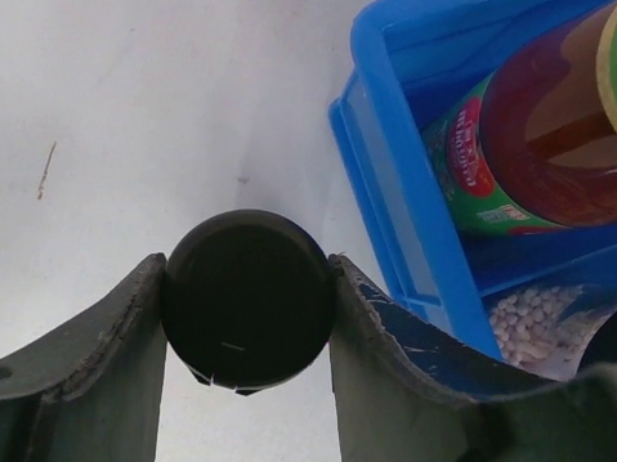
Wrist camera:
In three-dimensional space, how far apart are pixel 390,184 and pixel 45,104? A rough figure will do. The distance is about 0.15 metres.
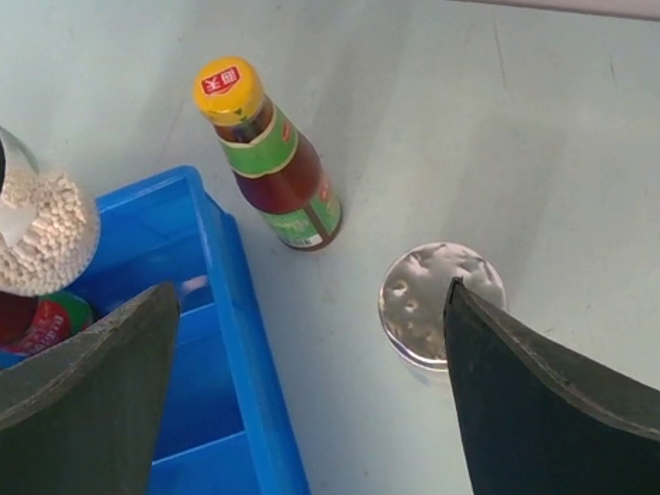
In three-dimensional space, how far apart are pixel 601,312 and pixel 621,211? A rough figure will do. The distance is about 0.07 metres.
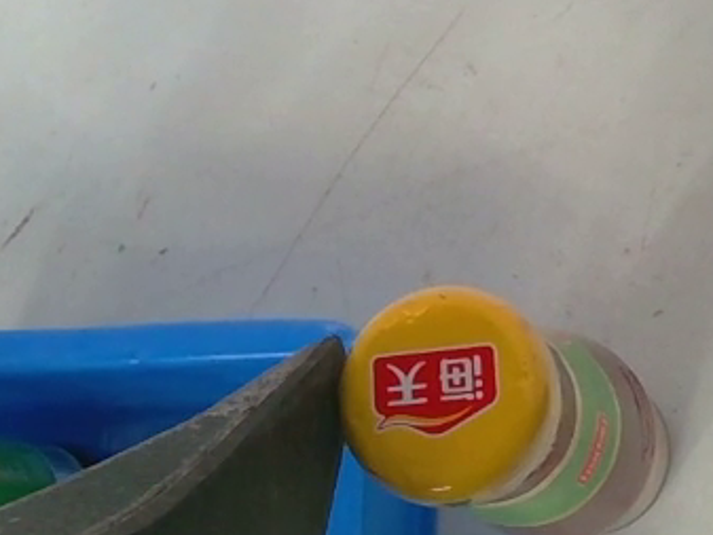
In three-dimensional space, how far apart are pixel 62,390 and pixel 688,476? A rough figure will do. The distance is about 0.21 metres.
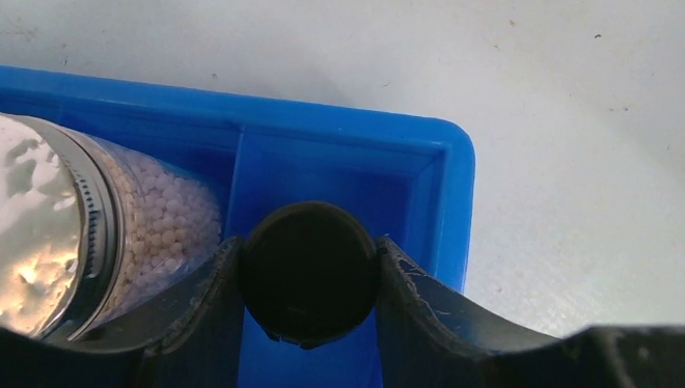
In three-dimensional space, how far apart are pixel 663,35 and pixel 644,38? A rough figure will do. The distance is about 0.01 metres.
